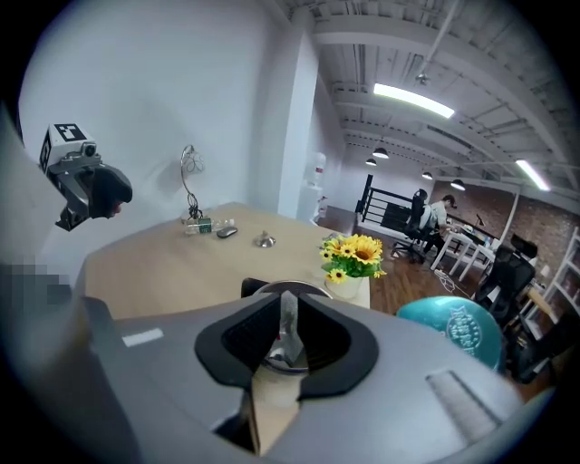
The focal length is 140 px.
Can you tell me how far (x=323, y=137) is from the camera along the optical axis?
8.778 ft

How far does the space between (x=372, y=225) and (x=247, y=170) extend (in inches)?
125.32

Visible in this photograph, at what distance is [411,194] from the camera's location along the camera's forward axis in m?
4.18

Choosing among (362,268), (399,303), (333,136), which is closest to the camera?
(362,268)

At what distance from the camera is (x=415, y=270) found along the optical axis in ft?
5.70

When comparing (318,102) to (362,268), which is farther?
(318,102)

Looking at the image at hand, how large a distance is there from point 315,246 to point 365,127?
5.11 metres

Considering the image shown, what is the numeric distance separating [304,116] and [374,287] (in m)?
2.04

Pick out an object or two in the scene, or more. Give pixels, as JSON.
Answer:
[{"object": "silvery tea bag", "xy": [288, 329]}]

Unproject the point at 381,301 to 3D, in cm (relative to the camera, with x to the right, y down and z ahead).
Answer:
(97.7, 77.5, 120.4)

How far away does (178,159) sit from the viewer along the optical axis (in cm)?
57.4

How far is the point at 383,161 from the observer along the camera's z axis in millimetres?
4587

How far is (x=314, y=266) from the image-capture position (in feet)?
1.60

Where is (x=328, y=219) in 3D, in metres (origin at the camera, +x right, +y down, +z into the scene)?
(0.965, -0.230, 3.390)

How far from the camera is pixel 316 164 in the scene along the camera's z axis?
1.71 meters

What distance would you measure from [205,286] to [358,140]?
21.930ft

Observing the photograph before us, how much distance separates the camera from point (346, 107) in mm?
2833

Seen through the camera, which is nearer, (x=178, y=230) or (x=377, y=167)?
(x=178, y=230)
